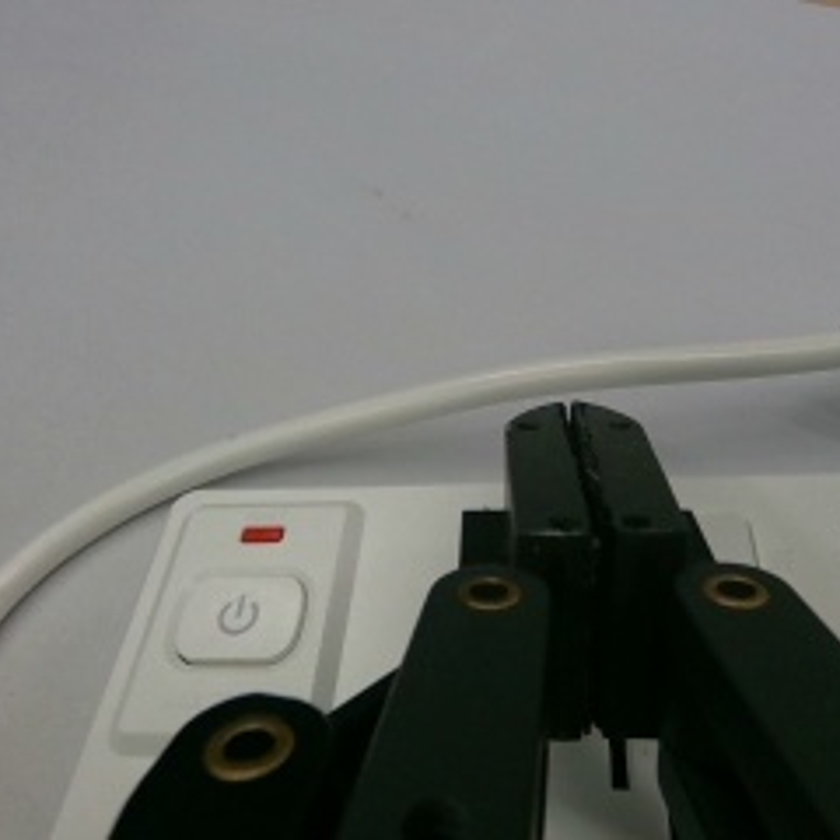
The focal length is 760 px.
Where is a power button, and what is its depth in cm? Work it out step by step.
Position in the image: (239, 628)
Edge pixels: (180, 621), (302, 621)
Size in the image = 302 − 180 = 122 px
True size ≈ 1.8 cm
Distance from the camera = focal length × true size ÷ size in the image = 760 × 1.8 ÷ 122 = 11.2 cm
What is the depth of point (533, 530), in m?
0.075
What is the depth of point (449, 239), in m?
0.205
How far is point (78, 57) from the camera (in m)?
0.310
